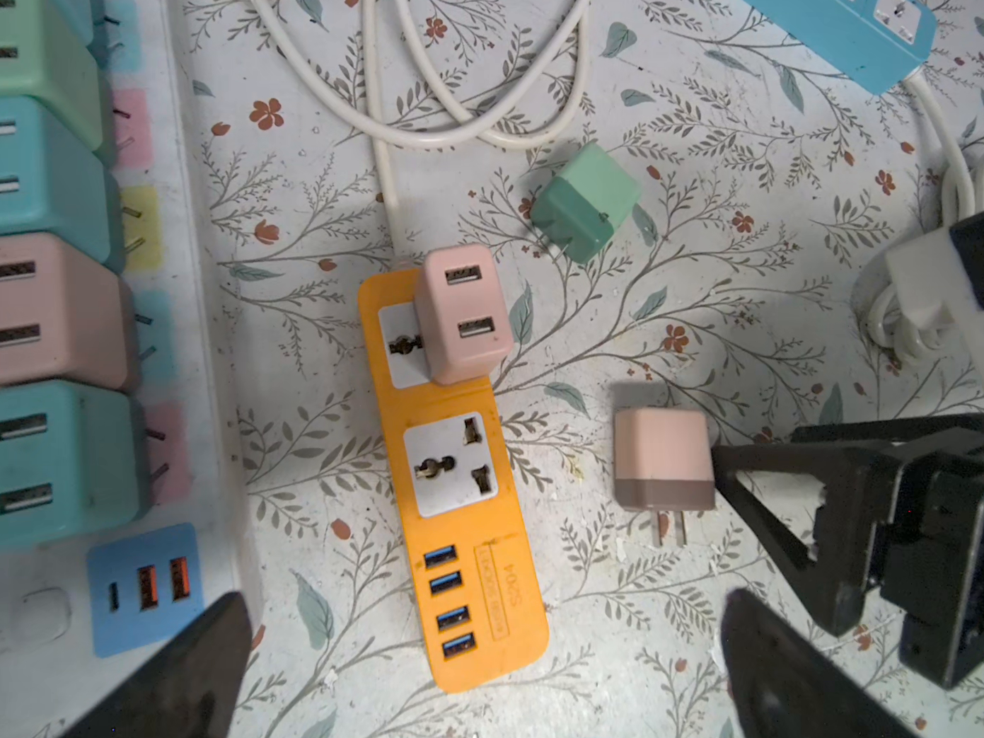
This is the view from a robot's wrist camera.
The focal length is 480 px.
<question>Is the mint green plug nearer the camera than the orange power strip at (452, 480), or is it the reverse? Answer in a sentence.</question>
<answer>In the comparison between the mint green plug and the orange power strip at (452, 480), the closer to the camera is the orange power strip.</answer>
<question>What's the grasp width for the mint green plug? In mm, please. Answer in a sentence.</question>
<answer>In reality, the mint green plug is 50mm wide.</answer>
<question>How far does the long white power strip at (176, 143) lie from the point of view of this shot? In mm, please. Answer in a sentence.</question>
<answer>The long white power strip at (176, 143) lies at roughly 200mm from the camera.</answer>
